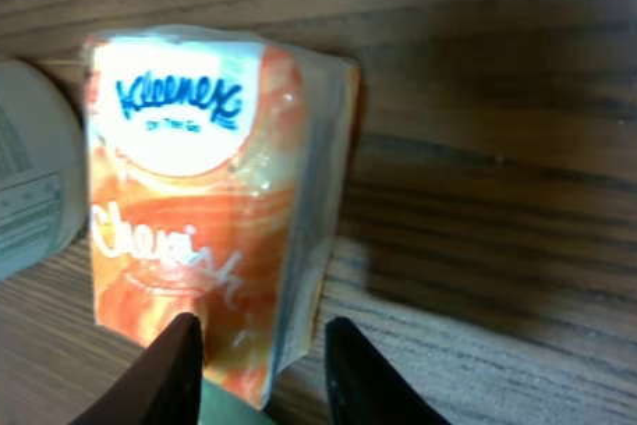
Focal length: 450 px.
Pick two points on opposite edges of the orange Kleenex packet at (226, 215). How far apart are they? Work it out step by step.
Real span ≈ 5.4 cm
Opposite edges: (91, 194), (333, 233)
Span in the image = sqrt((333 - 91)^2 + (233 - 194)^2) = 245 px
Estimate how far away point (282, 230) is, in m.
0.085
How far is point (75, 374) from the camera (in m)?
0.176
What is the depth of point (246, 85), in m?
0.076
